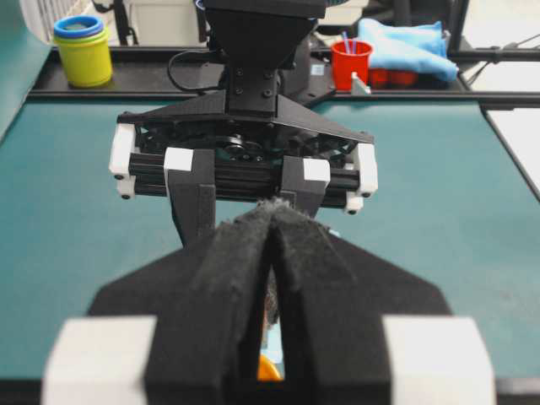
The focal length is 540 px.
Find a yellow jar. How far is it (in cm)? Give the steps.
Position in the image: (81, 46)
Edge pixels: (59, 54), (108, 48)
Apparent size = sqrt((108 - 59)**2 + (54 - 48)**2) = 49 px
True size ~ 6.8 cm
Distance = focal length * true size / apparent size = 540 * 6.8 / 49 = 74.9 cm
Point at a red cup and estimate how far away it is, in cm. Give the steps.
Position in the image: (350, 63)
Edge pixels: (332, 65), (368, 65)
Apparent size = 368 - 332 = 36 px
True size ~ 5.3 cm
Distance = focal length * true size / apparent size = 540 * 5.3 / 36 = 79.5 cm
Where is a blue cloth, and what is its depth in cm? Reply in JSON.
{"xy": [405, 38], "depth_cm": 87.7}
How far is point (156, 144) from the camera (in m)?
0.269
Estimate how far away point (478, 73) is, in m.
0.888
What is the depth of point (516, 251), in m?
0.529
